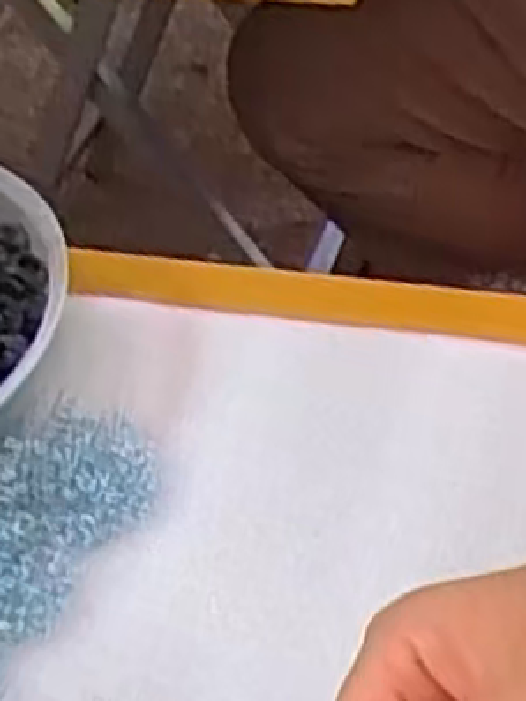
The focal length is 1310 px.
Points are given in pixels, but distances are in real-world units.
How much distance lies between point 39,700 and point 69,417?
12.0 centimetres

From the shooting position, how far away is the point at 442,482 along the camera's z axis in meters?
0.465

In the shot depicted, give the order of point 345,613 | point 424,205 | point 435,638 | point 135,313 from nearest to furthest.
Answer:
point 435,638 → point 345,613 → point 135,313 → point 424,205

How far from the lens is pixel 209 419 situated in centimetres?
49.2

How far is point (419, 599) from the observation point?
0.339 meters

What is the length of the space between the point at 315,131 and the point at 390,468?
0.473 metres

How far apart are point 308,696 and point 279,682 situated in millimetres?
11

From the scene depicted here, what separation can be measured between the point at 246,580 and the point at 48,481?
8.3 cm

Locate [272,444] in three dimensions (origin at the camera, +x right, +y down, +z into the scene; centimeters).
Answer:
(0.4, 3.5, 48.1)

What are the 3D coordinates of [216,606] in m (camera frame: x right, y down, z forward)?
(-0.016, 0.086, 0.434)

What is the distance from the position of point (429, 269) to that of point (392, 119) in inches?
7.03

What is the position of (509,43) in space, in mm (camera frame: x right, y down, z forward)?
(154, -191, 828)

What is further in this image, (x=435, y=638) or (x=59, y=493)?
(x=59, y=493)

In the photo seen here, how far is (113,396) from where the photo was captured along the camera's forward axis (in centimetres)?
50.7

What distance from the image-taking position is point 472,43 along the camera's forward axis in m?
0.838

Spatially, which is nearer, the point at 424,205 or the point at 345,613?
the point at 345,613

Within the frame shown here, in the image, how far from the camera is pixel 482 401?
488 mm

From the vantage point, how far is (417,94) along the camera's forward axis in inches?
34.25

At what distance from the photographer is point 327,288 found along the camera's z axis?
540mm

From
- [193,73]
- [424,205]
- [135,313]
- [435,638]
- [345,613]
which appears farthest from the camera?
[193,73]

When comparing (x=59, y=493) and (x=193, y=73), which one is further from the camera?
(x=193, y=73)

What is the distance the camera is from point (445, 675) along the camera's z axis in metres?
0.320

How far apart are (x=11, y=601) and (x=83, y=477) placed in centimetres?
5.5
